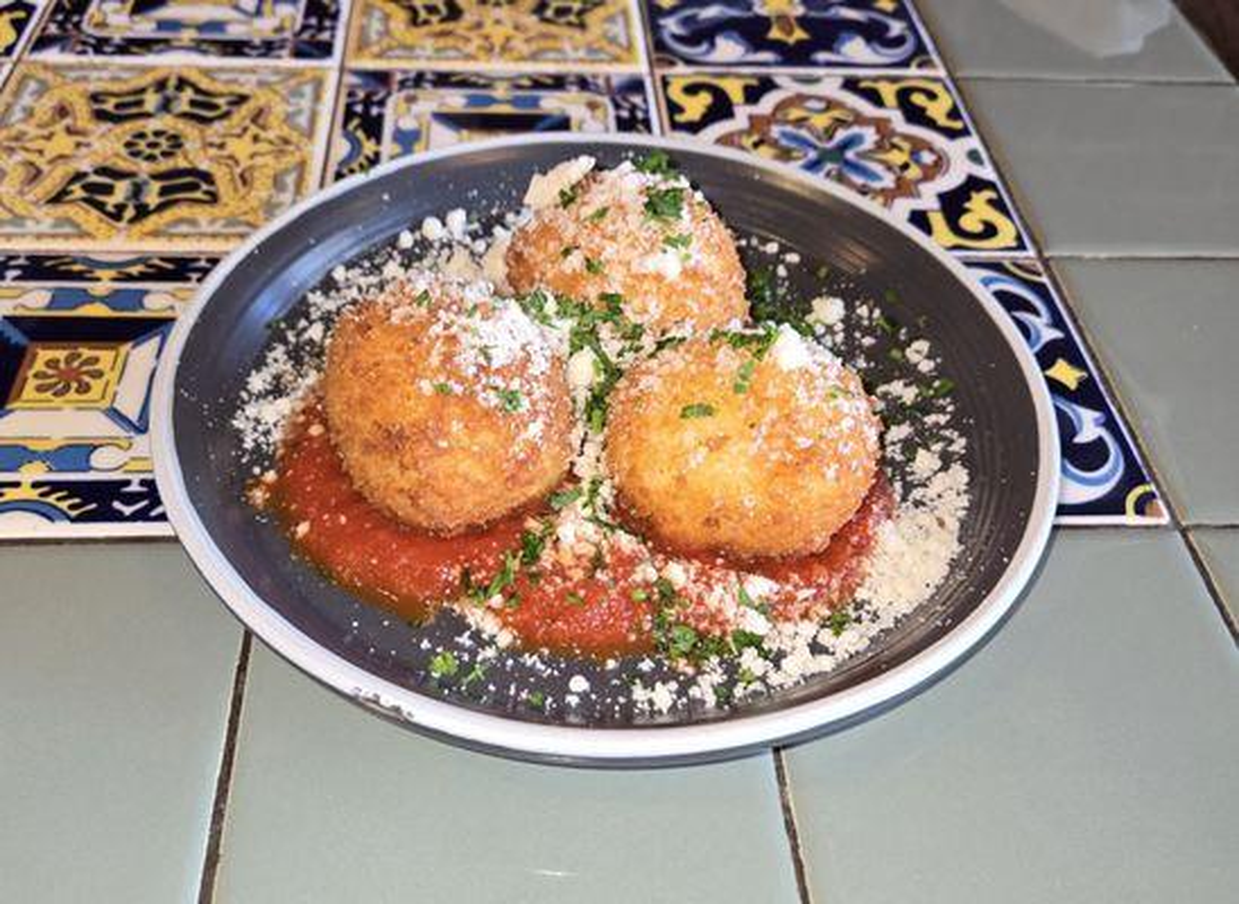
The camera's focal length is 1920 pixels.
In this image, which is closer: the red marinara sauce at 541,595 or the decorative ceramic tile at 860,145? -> red marinara sauce
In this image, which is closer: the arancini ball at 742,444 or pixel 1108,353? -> arancini ball at 742,444
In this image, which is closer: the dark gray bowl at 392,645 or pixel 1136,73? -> dark gray bowl at 392,645
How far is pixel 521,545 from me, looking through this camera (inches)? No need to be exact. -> 18
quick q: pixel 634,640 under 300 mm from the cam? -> nope
